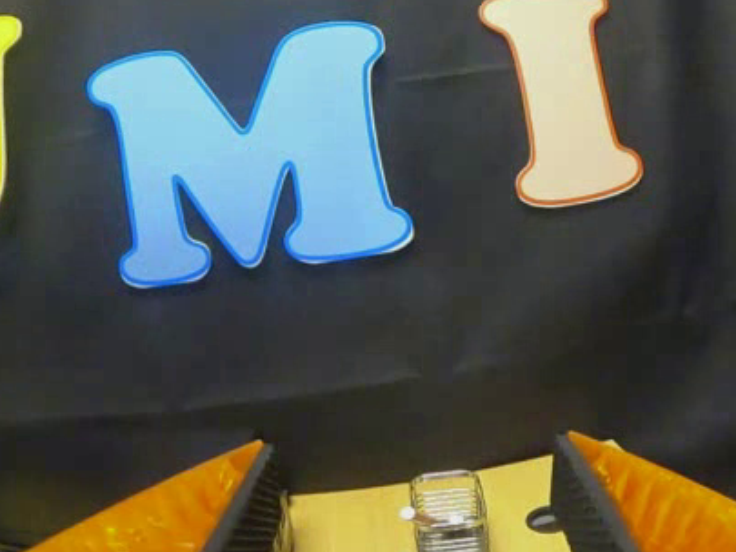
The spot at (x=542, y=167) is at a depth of 641 mm.
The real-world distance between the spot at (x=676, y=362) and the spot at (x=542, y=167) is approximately 370 mm.
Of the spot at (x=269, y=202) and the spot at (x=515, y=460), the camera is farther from the spot at (x=515, y=460).
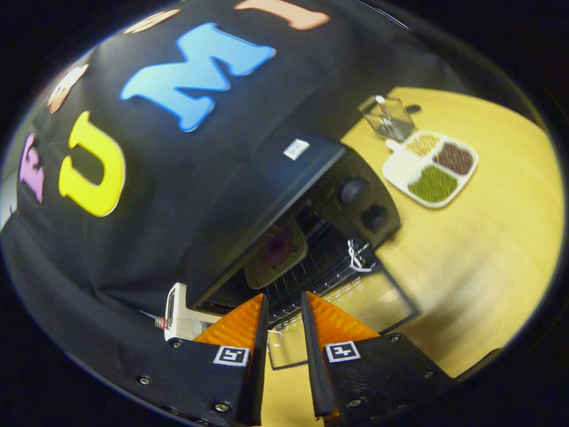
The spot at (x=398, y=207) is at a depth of 288 mm.
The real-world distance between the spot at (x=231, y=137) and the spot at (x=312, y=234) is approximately 333 mm.
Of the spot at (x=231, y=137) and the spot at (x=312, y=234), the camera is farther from the spot at (x=231, y=137).
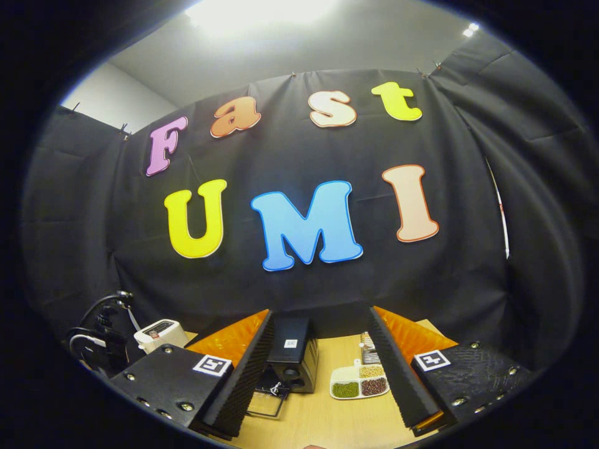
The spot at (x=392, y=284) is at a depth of 614 mm.
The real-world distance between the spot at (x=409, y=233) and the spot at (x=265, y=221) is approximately 497 mm.
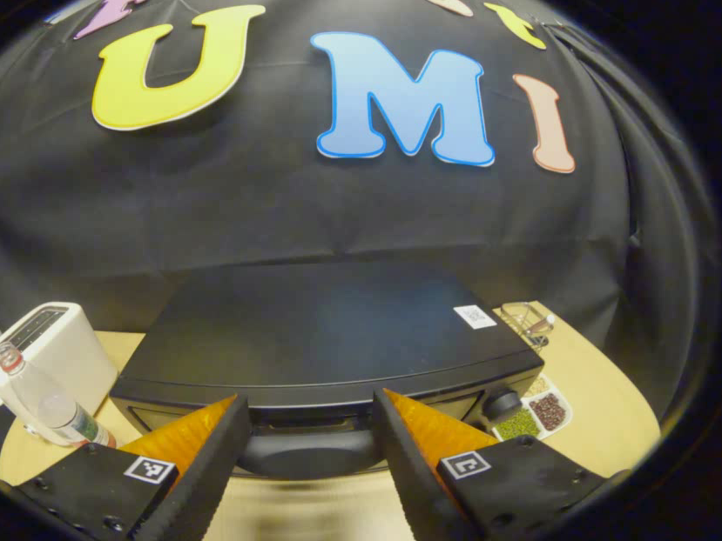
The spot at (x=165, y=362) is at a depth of 157 mm.
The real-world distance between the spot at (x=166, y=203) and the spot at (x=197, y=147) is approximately 118 mm.
